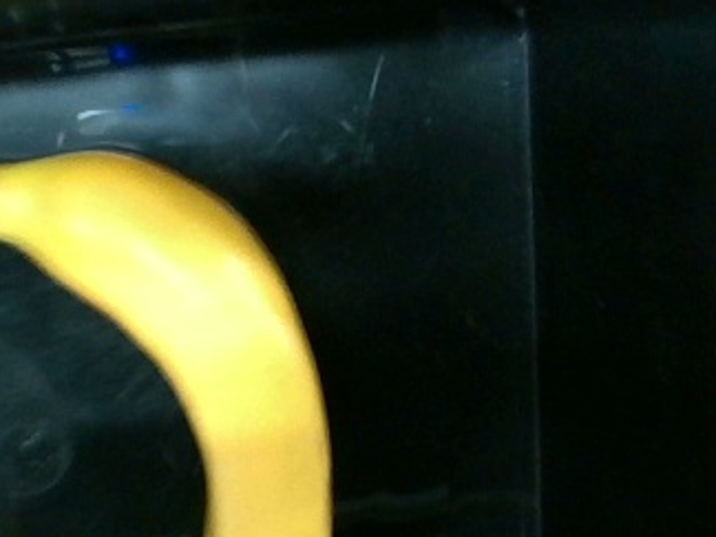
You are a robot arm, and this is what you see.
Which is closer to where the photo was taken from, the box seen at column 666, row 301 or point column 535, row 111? The box seen at column 666, row 301.
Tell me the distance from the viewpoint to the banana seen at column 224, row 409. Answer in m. 0.204 meters.
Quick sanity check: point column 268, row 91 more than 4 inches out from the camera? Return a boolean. True
